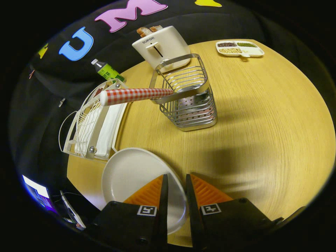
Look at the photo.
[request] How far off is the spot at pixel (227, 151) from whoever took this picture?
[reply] ~14.1 centimetres
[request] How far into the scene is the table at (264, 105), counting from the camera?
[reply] ~14.0 centimetres
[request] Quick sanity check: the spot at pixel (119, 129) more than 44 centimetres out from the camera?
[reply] no
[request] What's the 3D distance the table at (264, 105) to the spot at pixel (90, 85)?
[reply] ~103.0 centimetres
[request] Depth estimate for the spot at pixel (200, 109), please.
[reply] ~14.9 centimetres
